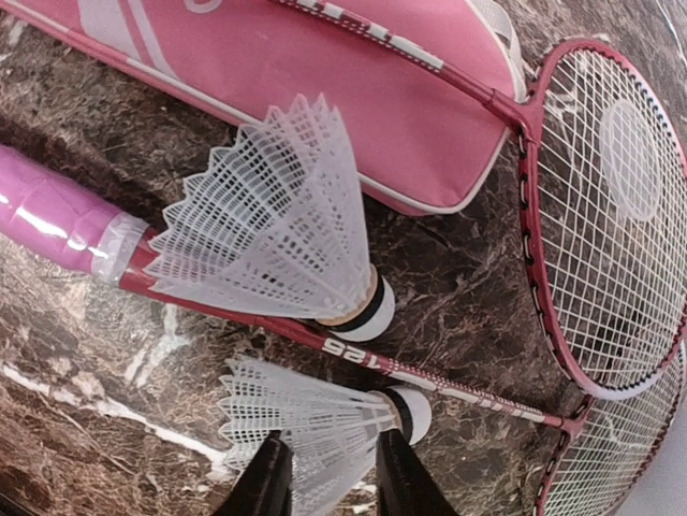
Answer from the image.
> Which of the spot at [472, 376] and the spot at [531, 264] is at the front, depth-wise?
the spot at [531, 264]
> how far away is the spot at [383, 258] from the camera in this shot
approximately 6 in
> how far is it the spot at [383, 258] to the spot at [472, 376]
approximately 3 in
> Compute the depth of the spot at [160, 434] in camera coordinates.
approximately 5 in
